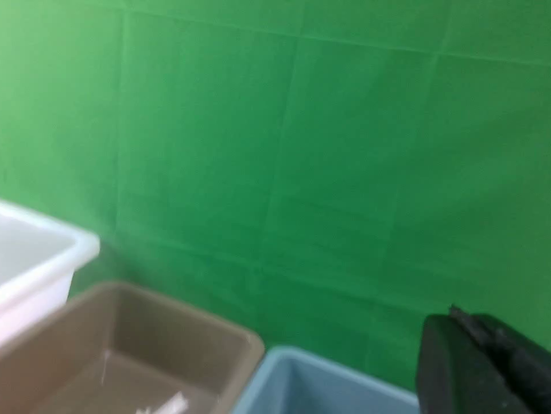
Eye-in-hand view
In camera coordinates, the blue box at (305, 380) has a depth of 60.8cm.
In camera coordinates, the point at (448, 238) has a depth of 53.6cm.
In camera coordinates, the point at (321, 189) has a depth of 56.4cm.
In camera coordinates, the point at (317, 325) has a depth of 61.6cm.
